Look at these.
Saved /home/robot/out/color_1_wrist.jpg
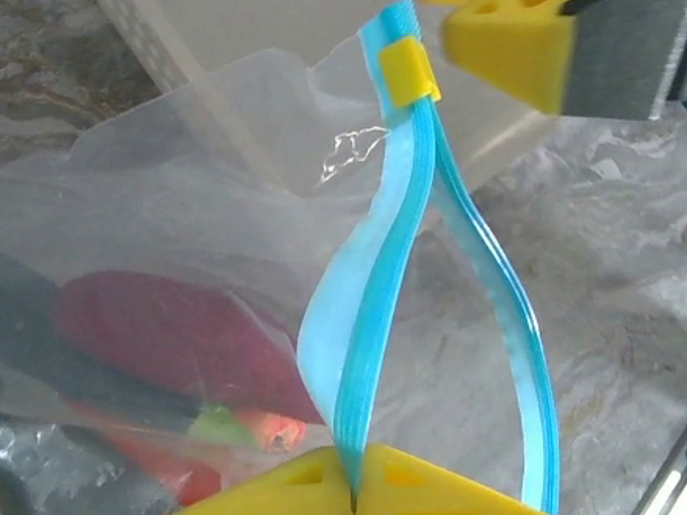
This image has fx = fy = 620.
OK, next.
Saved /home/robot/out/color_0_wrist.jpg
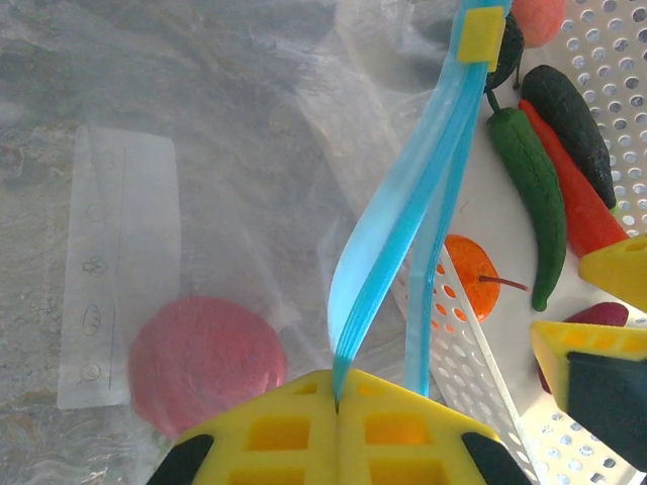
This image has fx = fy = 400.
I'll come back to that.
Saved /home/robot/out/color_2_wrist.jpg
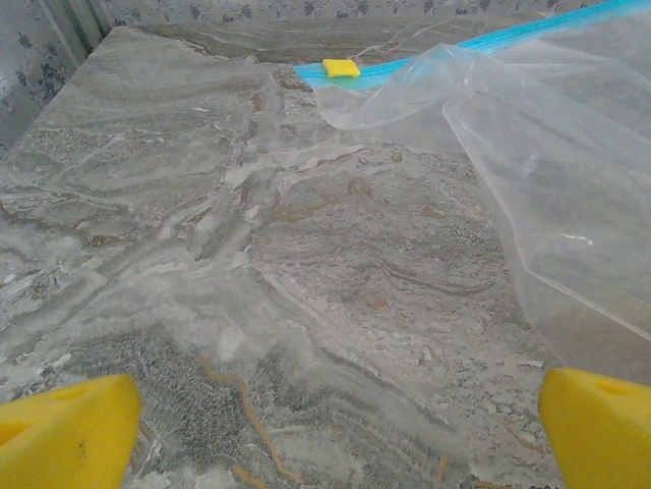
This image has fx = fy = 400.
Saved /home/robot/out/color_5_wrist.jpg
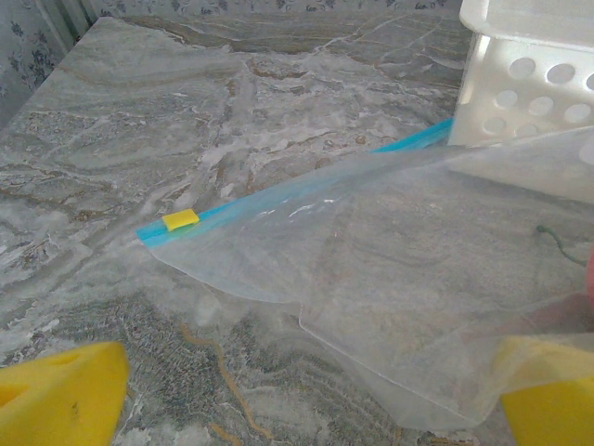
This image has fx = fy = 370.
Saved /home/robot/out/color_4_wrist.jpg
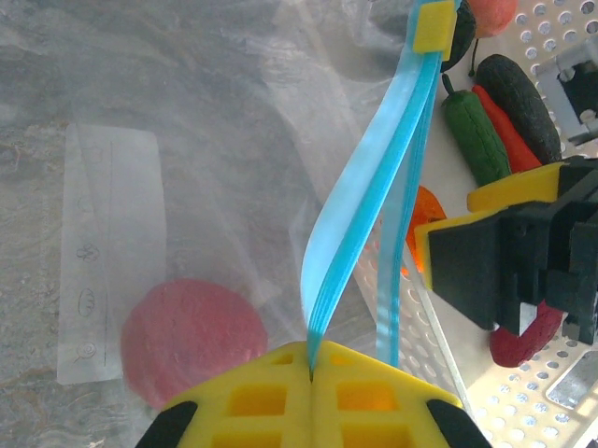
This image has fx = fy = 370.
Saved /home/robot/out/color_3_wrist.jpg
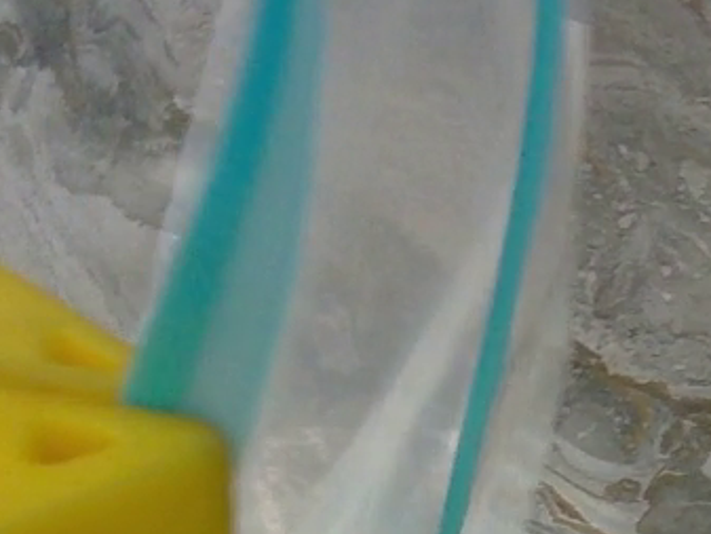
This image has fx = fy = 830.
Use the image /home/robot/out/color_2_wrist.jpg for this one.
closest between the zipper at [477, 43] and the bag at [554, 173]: bag
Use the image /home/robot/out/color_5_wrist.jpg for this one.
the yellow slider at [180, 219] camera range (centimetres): 20.3
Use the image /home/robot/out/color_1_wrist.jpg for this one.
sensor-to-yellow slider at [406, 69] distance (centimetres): 11.7
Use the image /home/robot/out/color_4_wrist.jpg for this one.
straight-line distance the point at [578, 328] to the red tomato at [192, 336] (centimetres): 19.8
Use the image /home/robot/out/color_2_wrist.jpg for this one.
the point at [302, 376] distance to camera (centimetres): 16.0
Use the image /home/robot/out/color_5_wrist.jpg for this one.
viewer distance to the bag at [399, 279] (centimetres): 17.5
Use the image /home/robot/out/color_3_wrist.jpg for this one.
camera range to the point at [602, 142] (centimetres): 23.2
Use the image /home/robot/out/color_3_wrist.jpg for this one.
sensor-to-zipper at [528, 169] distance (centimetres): 25.0
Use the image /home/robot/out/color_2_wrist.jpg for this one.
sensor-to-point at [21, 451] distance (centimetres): 6.2
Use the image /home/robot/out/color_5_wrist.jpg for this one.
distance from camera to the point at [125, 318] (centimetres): 16.8
